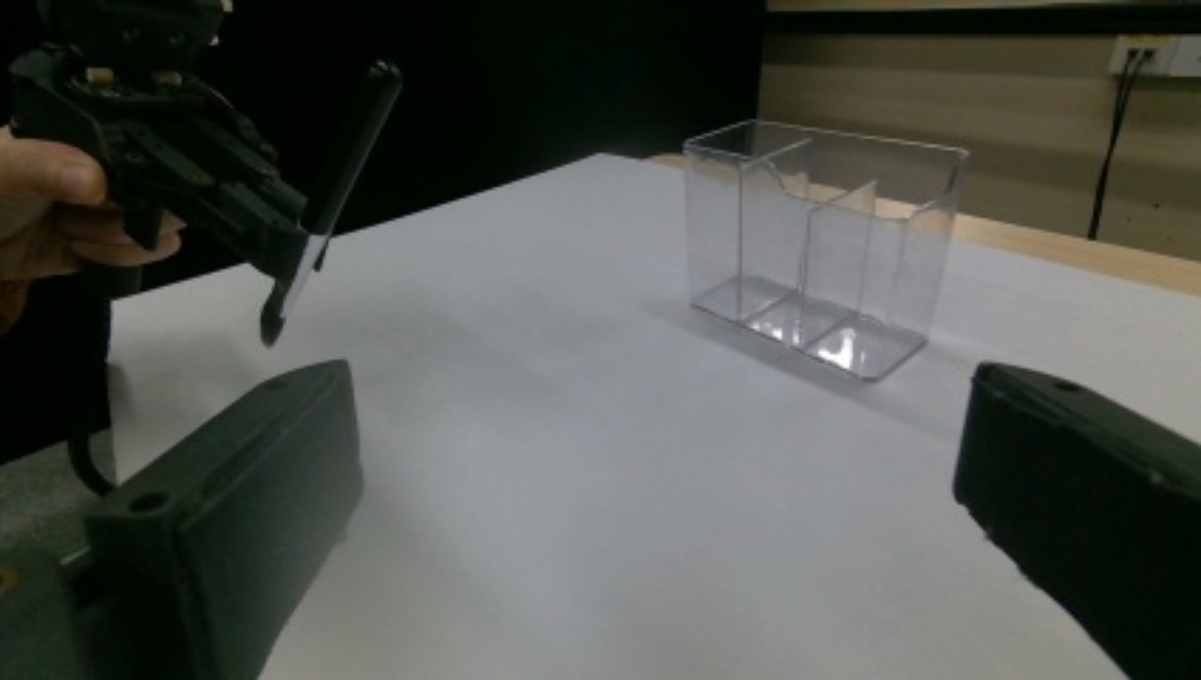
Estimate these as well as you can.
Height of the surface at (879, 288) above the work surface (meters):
0.053
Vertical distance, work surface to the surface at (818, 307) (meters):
0.033
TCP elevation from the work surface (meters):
0.122
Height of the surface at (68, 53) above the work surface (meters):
0.178
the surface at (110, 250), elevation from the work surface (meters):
0.097
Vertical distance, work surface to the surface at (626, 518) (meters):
0.000
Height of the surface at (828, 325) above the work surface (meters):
0.024
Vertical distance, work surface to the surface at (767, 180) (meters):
0.091
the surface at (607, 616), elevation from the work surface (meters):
0.000
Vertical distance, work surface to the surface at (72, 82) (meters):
0.169
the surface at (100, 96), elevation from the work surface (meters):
0.163
